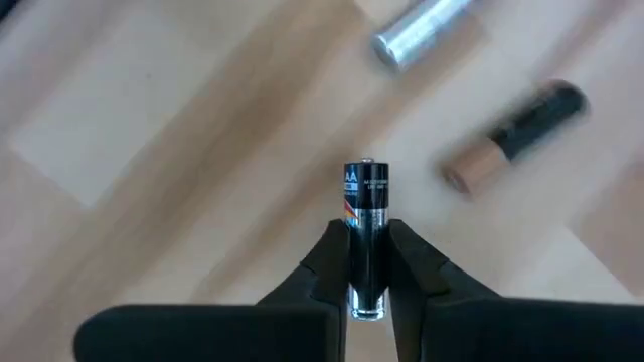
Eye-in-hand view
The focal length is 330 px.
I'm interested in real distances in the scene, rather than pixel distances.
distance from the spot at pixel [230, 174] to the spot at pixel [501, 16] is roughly 11 centimetres
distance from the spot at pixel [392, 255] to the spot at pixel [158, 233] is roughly 8 centimetres
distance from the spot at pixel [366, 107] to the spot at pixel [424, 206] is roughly 4 centimetres
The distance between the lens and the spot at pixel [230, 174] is 11 centimetres.
